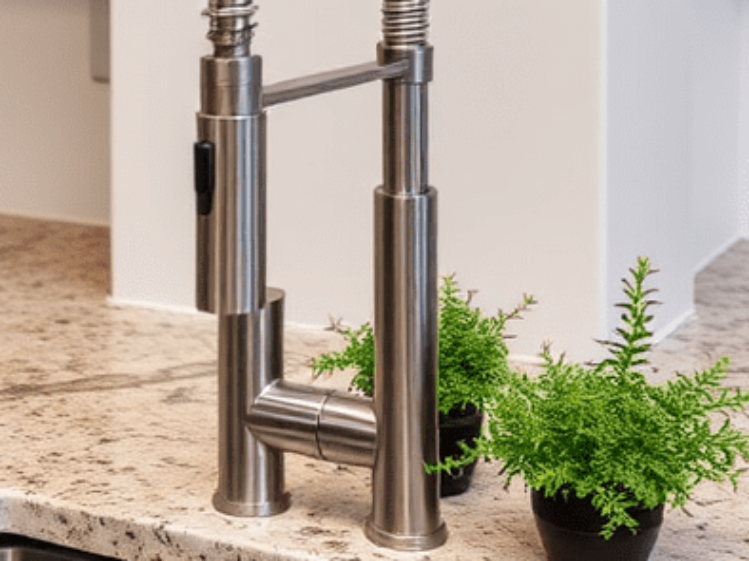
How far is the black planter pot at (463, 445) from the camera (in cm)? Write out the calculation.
Edges: (461, 405), (458, 495)
True size ≈ 5.3 cm
Size in the image = √((461 − 458)² + (495 − 405)²) = 90 px
Focal length ≈ 2240 px
Distance from the camera = focal length × true size ÷ size in the image = 2240 × 5.3 ÷ 90 = 131.9 cm
